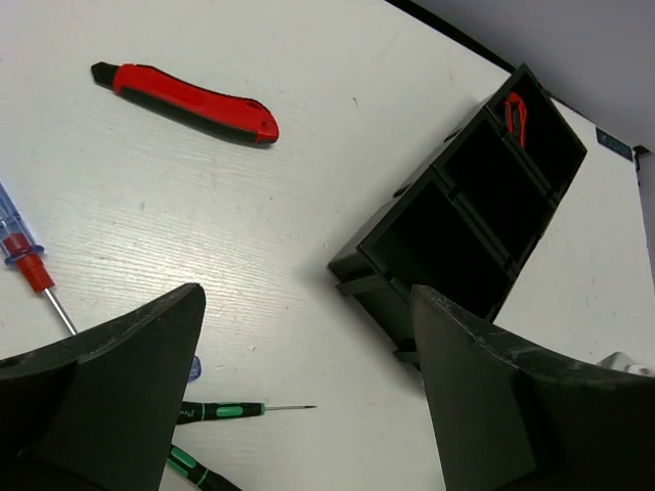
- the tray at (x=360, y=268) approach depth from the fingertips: 121 millimeters
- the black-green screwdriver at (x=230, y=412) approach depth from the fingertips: 16 millimeters
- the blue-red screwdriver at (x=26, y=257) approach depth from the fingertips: 85 millimeters
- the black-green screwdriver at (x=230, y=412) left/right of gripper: left
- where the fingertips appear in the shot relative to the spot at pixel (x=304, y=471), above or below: above
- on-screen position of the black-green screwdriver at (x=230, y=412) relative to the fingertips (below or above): below
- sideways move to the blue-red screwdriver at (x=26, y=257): 196 millimeters to the left
